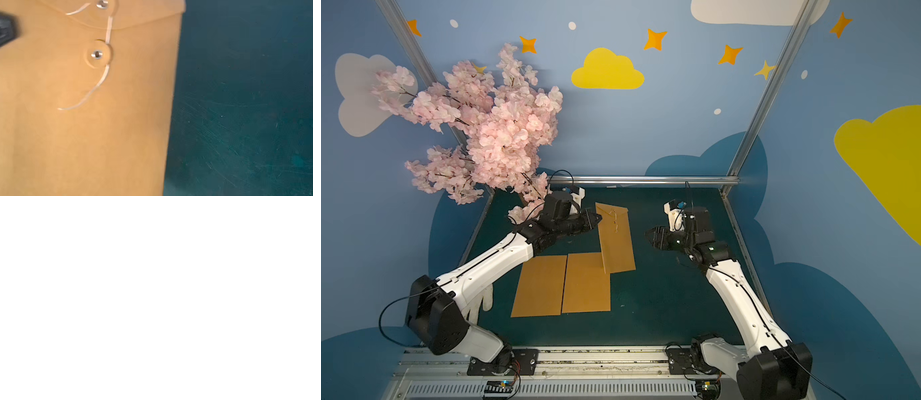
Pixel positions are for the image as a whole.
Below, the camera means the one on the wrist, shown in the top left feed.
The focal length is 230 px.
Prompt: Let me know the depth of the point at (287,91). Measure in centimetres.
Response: approximately 32.1 centimetres

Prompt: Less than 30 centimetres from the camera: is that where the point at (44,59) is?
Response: yep

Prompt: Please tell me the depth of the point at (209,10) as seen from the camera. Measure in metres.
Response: approximately 0.401 metres

